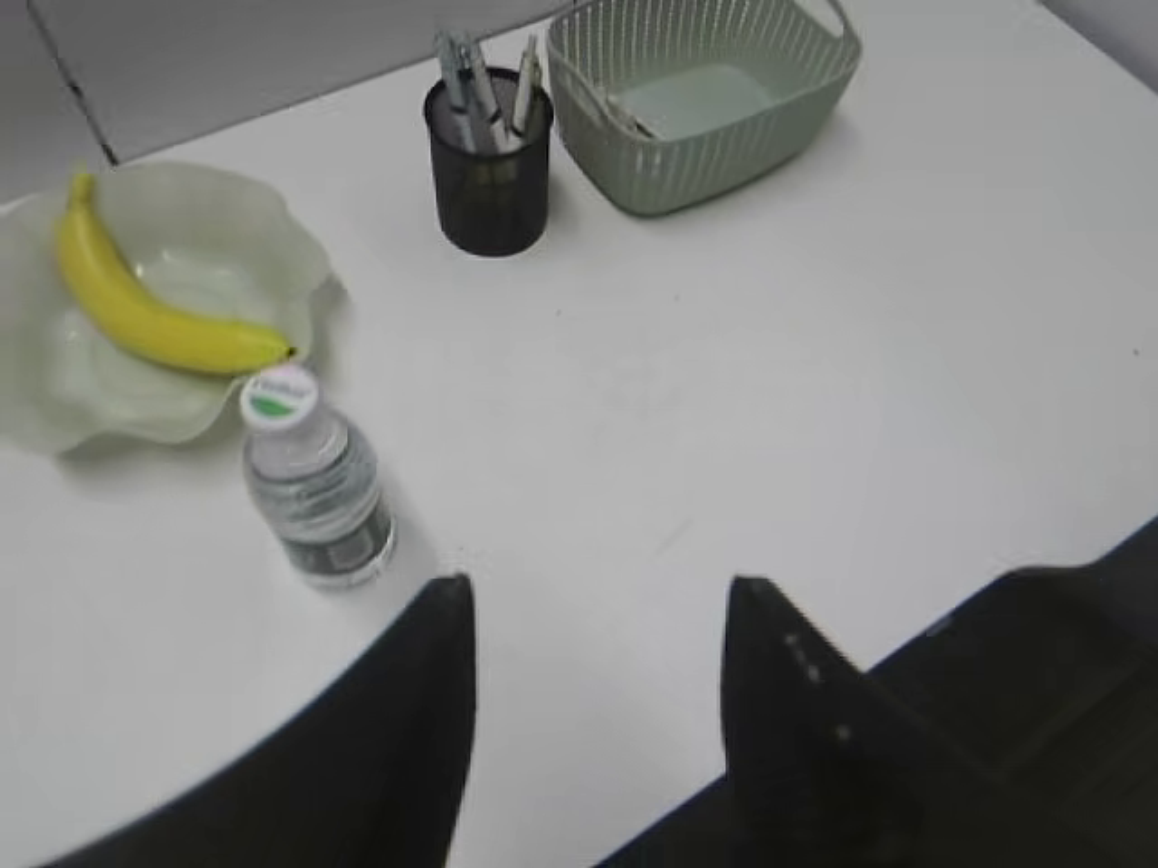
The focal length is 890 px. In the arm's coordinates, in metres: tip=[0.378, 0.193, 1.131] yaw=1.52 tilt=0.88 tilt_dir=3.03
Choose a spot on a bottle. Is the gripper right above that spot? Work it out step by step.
Bottle: at (319, 478)
Where the gripper would land: (525, 840)
Gap right in the picture ≈ -0.099 m
Gap up in the picture ≈ 0.134 m
Picture right, in the arm's axes = (cos(yaw), sin(yaw)) = (cos(1.52), sin(1.52)) = (0.051, 0.999)
Picture up, in the arm's axes = (-sin(yaw), cos(yaw)) = (-0.999, 0.051)
Move = gap right × picture right + gap up × picture up = -0.099 × (0.051, 0.999) + 0.134 × (-0.999, 0.051) = (-0.139, -0.092) m
New position = tip + move = (0.378, 0.193) + (-0.139, -0.092) = (0.239, 0.101) m
Distance to move = √((-0.139)² + (-0.092)²) = 0.167 m
Lined up (within 0.02 m)? 0.167 ≥ 0.02, so no
